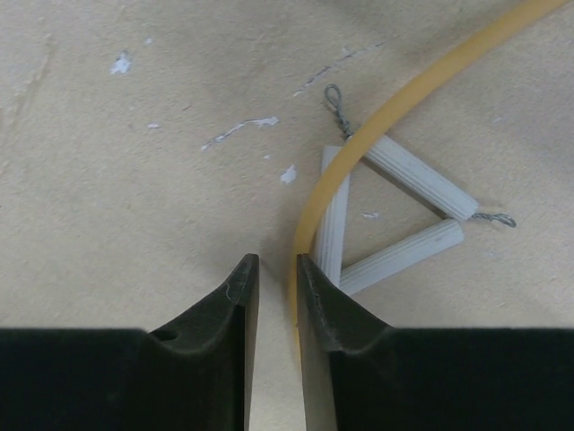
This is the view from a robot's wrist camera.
Operator: The amber hose at pixel (x=508, y=26), left of the hand or right of it?
Robot: right
Operator: If I'm looking through this camera, how far away is the amber hose at pixel (x=508, y=26), in inches? Leave out the unit.
Robot: 5.4
